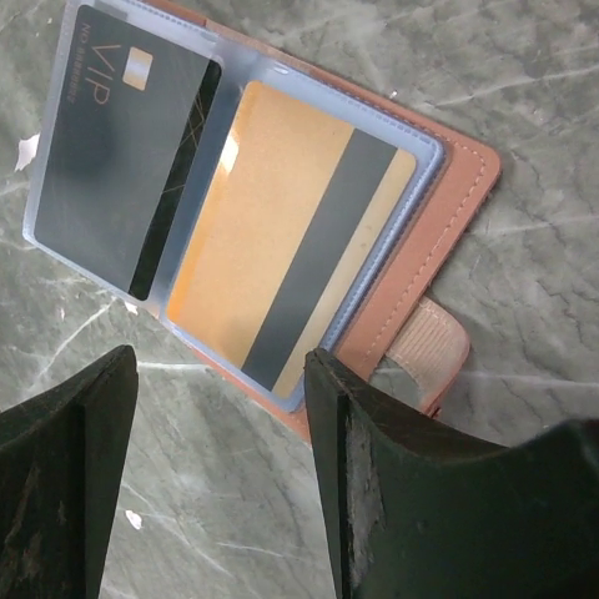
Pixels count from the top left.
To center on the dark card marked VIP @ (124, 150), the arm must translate left.
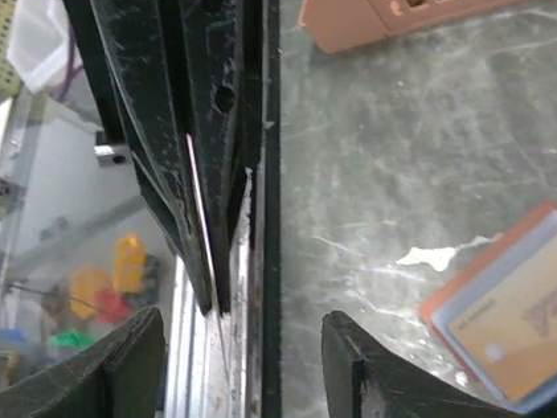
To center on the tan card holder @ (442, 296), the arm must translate right.
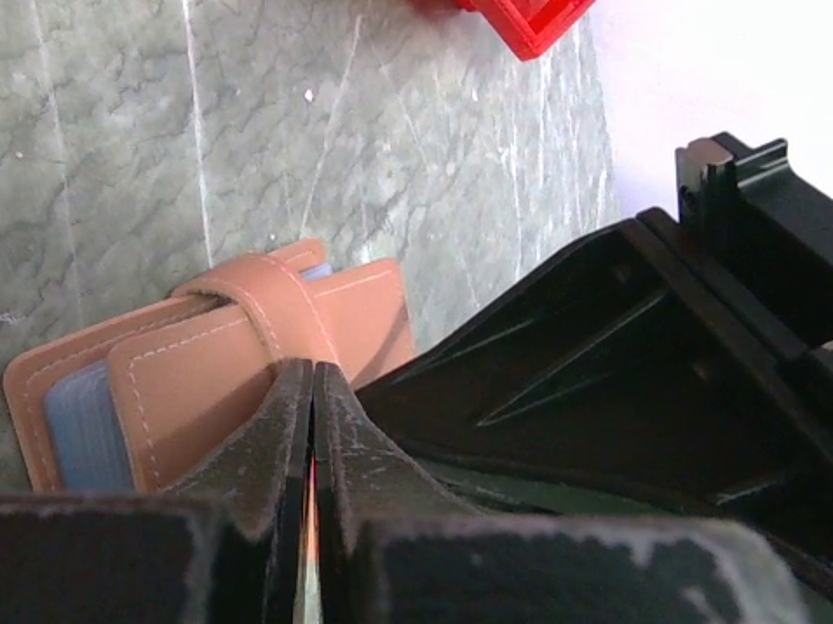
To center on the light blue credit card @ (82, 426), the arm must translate left.
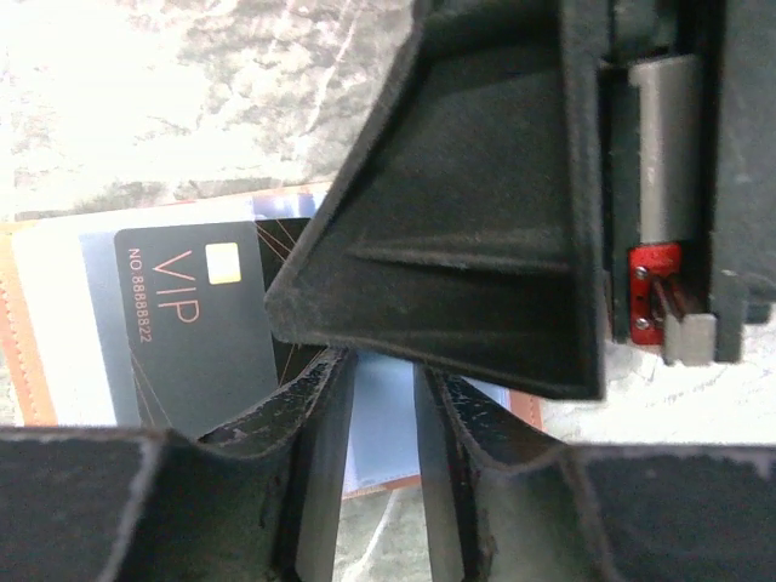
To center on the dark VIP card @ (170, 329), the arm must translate left.
